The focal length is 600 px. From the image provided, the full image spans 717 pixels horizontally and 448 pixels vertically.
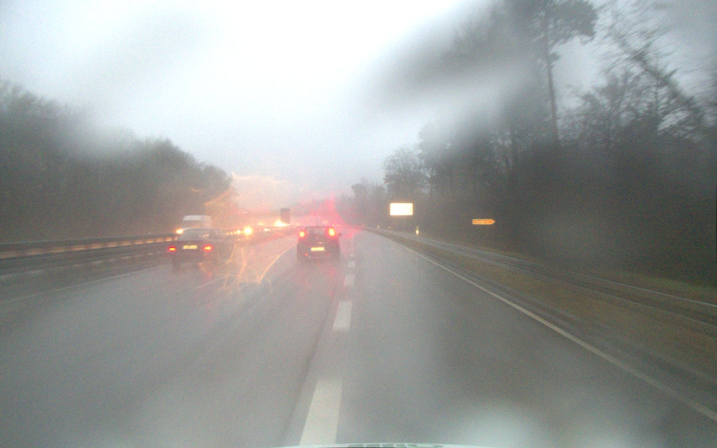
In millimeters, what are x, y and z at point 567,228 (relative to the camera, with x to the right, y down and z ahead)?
(9433, 359, 27953)

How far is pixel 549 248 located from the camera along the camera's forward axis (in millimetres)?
30165

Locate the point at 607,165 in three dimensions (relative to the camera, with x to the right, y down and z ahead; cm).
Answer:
(1292, -277, 3208)

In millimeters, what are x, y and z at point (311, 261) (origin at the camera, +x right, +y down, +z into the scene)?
(-1952, 1433, 22284)

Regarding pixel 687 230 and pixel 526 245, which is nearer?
pixel 687 230

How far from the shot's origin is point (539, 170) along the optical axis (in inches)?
1198

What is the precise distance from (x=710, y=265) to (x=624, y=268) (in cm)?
516

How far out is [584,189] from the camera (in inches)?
1089

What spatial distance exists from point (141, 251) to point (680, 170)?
17.0 m

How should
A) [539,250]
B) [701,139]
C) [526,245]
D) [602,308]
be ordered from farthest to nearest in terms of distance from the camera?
1. [526,245]
2. [539,250]
3. [701,139]
4. [602,308]

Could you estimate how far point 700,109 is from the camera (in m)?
15.3

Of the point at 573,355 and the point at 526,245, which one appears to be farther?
the point at 526,245

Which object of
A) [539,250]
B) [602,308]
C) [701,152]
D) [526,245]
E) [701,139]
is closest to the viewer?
[602,308]

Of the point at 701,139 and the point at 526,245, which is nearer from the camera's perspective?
the point at 701,139

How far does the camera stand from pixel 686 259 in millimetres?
17908

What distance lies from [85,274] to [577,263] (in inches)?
758

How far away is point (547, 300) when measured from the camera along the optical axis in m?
11.7

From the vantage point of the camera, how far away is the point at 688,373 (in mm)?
6784

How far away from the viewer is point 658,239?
68.9 ft

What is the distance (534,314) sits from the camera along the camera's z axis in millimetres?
10657

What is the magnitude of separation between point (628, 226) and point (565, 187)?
4534 mm

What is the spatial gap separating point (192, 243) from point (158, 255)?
1.15m

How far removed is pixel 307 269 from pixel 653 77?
1328cm
